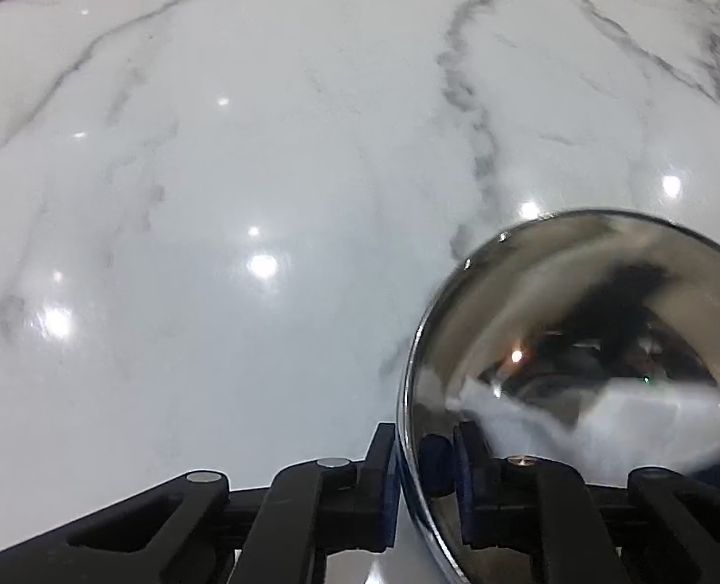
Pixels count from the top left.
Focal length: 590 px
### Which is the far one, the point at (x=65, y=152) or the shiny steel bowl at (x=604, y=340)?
point at (x=65, y=152)

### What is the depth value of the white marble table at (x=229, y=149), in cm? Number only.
26.6

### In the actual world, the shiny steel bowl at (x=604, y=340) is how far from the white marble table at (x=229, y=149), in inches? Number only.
7.2

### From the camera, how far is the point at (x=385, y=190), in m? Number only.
0.256

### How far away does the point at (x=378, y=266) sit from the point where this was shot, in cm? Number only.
23.5

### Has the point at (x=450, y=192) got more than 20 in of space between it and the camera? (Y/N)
N.

